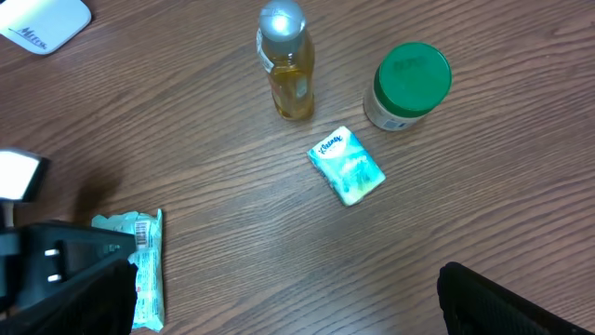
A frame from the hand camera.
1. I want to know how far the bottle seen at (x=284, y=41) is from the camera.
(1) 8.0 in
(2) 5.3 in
(1) 8.0 in
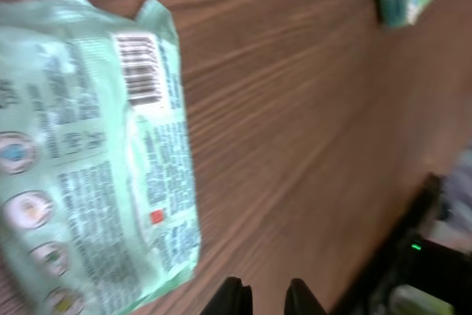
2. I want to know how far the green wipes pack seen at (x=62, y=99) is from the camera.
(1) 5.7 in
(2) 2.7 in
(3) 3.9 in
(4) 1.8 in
(3) 3.9 in
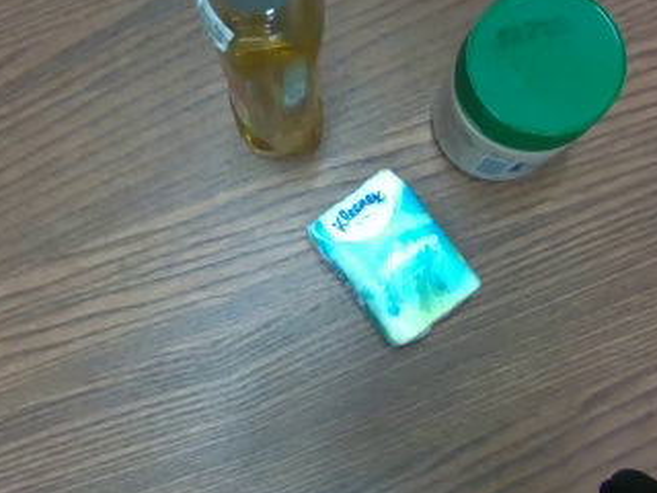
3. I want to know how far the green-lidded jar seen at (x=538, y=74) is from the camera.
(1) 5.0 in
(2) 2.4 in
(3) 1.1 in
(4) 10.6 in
(4) 10.6 in
